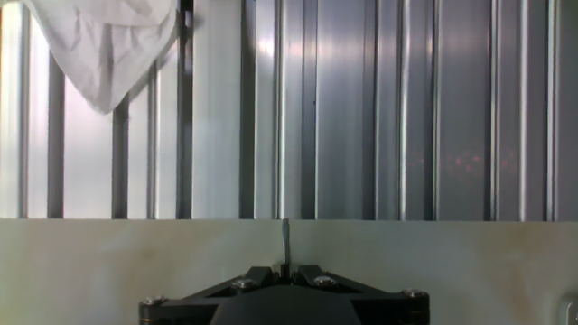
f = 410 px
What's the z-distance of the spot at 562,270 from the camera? 10.6 inches
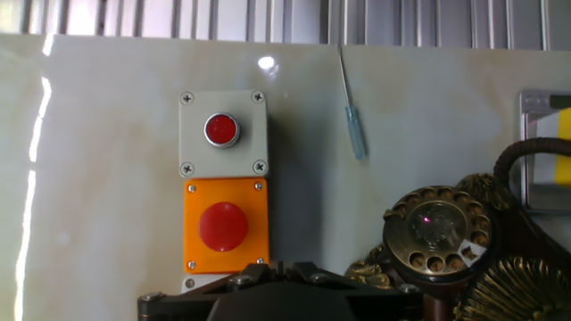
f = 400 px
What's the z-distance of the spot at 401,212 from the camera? 13.6 inches
